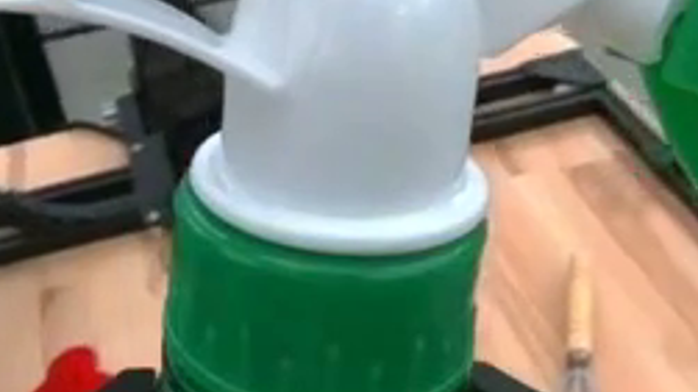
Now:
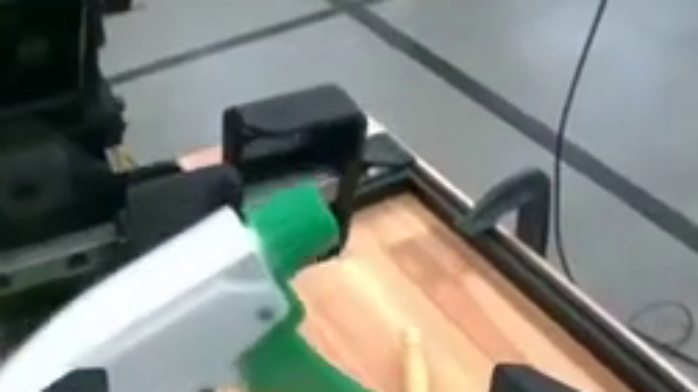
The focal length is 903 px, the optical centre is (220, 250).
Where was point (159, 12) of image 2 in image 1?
out of view
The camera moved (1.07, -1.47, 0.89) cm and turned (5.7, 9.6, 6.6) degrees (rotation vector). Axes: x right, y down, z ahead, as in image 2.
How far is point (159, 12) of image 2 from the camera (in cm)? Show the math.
Same point in image 1: out of view, so can't triangulate
Depth by eye ≈ 342.5 cm
